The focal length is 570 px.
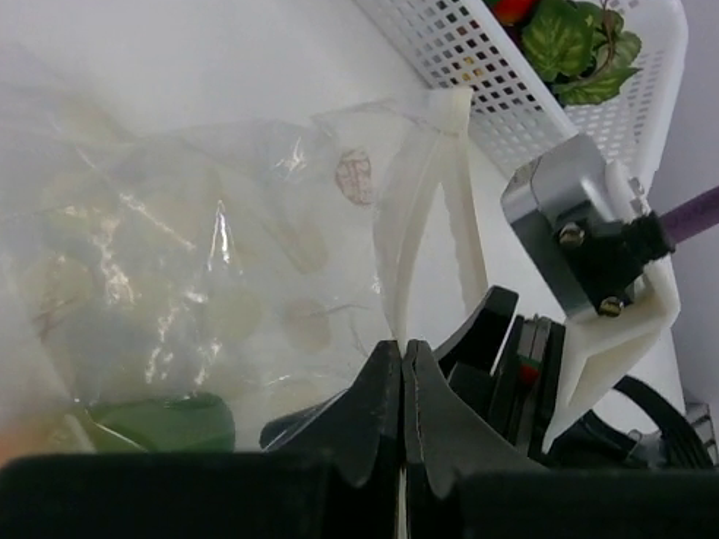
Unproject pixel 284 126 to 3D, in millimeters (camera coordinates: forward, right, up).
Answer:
(362, -46, 89)

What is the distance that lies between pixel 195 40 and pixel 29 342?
0.191m

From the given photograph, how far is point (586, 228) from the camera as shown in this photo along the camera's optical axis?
0.418 feet

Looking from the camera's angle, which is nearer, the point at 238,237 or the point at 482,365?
the point at 482,365

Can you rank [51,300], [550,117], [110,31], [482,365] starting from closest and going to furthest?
[482,365]
[51,300]
[110,31]
[550,117]

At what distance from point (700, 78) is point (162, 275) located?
0.620 m

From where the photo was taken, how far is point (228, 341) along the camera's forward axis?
12.39 inches

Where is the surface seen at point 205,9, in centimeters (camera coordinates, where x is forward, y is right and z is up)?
(34.9, -9.1, 15.5)

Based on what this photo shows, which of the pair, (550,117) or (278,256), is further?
(550,117)

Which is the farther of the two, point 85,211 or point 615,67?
point 615,67

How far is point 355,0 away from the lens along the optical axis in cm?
42.0

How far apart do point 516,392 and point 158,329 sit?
20.0cm

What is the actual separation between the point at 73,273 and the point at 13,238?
0.095 ft

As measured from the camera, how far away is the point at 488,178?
476 millimetres

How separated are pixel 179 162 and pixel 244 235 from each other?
53 millimetres

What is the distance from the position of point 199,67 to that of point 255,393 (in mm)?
190

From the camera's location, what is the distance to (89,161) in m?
0.296

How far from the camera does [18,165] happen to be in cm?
27.8

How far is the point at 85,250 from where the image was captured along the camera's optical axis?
28.6cm

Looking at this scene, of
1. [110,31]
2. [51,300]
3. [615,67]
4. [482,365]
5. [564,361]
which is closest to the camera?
[564,361]

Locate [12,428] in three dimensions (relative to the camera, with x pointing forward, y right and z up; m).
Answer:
(0.254, -0.150, -0.069)

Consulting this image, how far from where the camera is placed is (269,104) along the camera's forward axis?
364mm

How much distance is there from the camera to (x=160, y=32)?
12.99 inches
